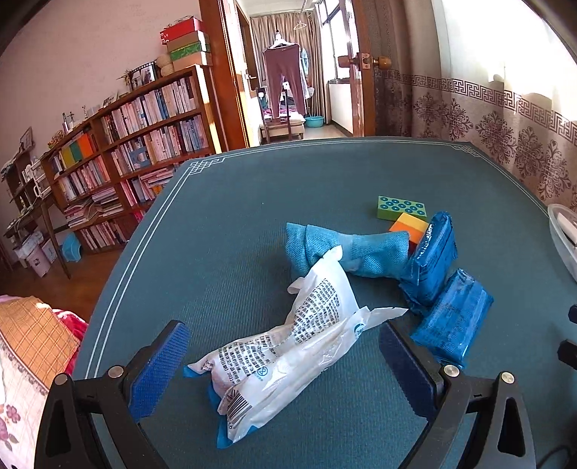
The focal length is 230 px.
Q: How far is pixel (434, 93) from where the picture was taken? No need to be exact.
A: 66 centimeters
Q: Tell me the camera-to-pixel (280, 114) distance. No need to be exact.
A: 286 centimeters
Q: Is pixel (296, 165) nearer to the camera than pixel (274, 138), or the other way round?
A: pixel (296, 165)
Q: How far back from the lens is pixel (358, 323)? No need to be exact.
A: 13 centimeters
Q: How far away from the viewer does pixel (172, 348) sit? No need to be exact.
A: 8 centimeters
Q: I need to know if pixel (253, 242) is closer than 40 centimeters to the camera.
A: yes
